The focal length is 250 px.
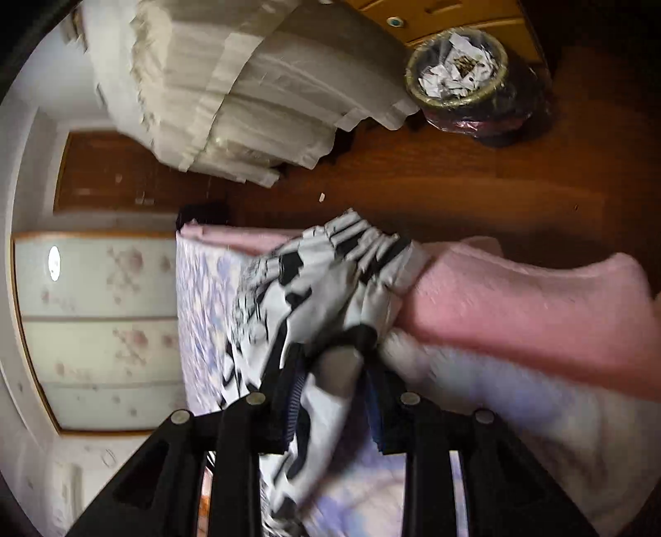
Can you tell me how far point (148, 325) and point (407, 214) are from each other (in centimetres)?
225.6

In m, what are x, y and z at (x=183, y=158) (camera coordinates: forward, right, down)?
(1.198, -0.895, -0.751)

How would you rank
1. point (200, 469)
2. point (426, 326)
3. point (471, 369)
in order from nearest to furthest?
point (200, 469) → point (471, 369) → point (426, 326)

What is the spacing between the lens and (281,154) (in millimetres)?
911

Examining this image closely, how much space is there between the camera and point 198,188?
237.7 cm

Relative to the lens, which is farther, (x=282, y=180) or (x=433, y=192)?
(x=282, y=180)

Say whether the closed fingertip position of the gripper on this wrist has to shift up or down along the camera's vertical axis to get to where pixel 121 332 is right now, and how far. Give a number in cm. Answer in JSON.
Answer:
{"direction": "down", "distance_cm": 40.6}

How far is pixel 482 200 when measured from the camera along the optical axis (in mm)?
530

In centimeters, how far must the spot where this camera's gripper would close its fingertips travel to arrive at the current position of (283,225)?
129.2

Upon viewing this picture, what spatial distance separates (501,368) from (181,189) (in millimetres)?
2949

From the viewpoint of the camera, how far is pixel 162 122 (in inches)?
28.82

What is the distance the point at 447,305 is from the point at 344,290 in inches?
1.95

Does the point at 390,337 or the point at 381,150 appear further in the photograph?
the point at 381,150

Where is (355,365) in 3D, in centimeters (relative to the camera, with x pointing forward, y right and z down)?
(10.6, 1.0, 3.6)

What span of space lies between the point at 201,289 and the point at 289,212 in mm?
957

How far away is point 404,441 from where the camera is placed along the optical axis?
0.065 m

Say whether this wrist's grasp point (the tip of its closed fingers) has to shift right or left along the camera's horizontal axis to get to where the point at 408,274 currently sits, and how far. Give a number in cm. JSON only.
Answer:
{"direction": "right", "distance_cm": 3.4}

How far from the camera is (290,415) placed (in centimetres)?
7.7

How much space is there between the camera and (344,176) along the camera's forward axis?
94.1cm

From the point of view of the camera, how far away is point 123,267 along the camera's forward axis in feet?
5.265

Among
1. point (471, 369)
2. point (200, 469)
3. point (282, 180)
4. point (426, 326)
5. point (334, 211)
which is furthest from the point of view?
point (282, 180)

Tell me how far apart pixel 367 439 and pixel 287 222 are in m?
1.285

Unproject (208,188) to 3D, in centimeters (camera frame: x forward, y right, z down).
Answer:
(244.1, -137.3, -104.8)

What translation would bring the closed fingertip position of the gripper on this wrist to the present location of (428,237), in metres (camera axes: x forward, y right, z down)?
(0.537, 0.266, -0.163)

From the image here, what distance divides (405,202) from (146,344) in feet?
7.742

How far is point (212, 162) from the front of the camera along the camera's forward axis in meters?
1.126

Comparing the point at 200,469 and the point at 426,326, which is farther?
the point at 426,326
